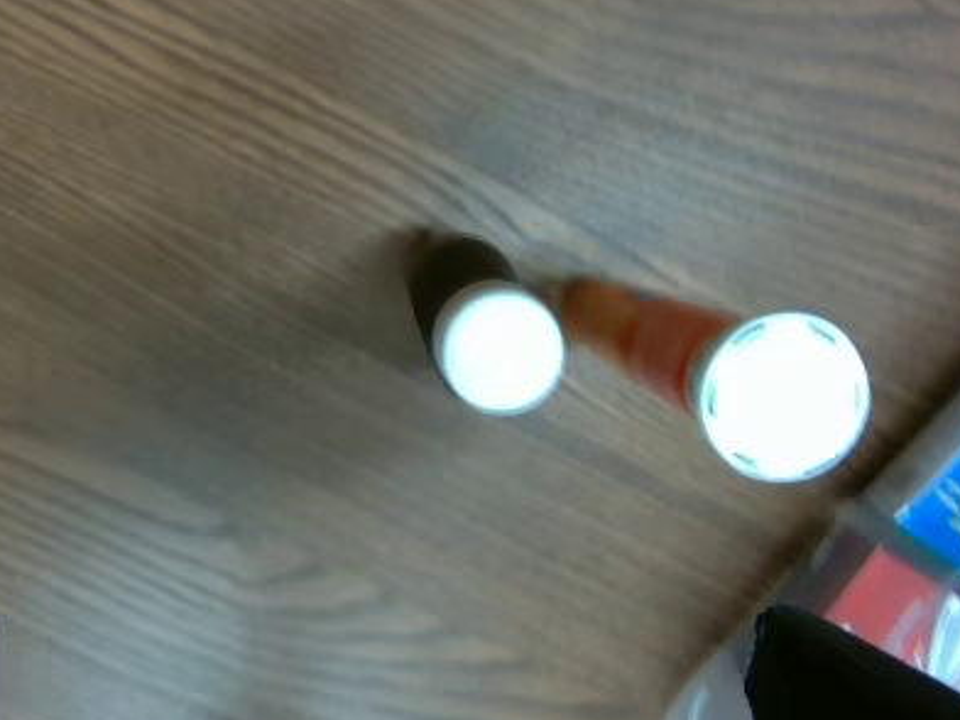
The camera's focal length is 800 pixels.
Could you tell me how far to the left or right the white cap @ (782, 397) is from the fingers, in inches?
Probably 3.4in right.
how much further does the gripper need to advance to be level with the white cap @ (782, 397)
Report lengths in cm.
Approximately 7.1cm.
